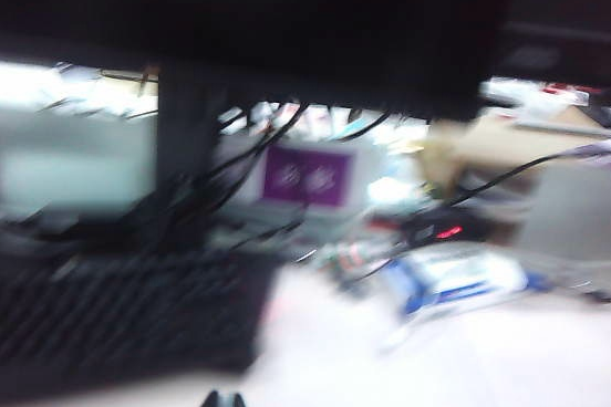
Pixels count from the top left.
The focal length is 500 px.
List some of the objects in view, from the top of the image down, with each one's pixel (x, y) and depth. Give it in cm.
black cable: [257, 149]; 60.0 cm
purple sign: [311, 177]; 62.0 cm
black electronic device: [442, 223]; 66.5 cm
black cable: [400, 248]; 67.3 cm

